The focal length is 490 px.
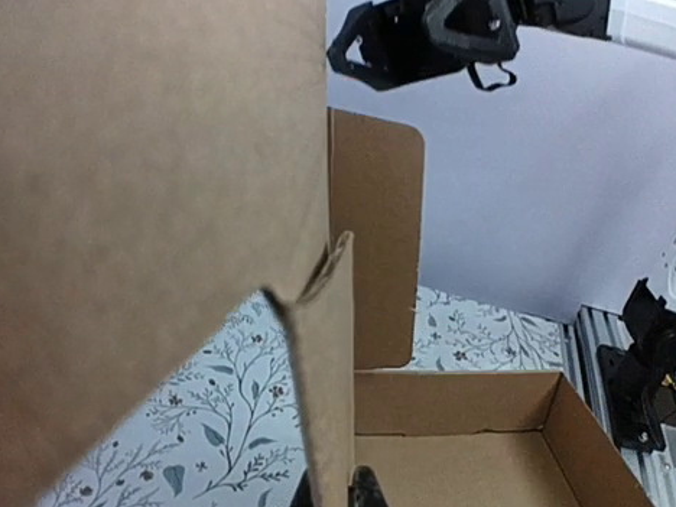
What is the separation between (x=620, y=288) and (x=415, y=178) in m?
0.61

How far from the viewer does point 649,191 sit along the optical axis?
2.088 ft

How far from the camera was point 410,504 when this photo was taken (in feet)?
0.97

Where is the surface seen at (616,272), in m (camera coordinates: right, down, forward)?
(0.444, 0.033, 0.702)

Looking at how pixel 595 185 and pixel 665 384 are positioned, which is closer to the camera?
pixel 665 384

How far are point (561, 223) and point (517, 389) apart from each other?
425 millimetres

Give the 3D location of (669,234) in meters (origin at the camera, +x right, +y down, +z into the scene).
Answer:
(0.518, -0.025, 0.651)

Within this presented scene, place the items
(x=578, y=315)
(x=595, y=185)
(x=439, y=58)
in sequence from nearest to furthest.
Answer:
(x=439, y=58), (x=595, y=185), (x=578, y=315)

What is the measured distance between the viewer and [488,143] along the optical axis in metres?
0.69

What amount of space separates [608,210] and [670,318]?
0.26 metres

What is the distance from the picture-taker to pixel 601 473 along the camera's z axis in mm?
301

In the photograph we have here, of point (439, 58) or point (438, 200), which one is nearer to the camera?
point (439, 58)

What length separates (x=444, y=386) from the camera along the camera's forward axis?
0.35 metres

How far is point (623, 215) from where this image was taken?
66.4 centimetres

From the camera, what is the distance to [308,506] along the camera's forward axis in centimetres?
7.7

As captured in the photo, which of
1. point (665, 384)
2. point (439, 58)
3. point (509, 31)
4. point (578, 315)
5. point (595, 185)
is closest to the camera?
point (509, 31)

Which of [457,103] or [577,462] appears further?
[457,103]

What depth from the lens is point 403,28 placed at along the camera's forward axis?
0.33m

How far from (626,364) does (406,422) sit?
34.4 cm

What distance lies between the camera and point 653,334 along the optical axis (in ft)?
1.54

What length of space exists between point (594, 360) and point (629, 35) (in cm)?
44.4

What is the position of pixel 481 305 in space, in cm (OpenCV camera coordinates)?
(21.4, 7.8, 71.2)

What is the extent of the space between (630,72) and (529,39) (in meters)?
0.15
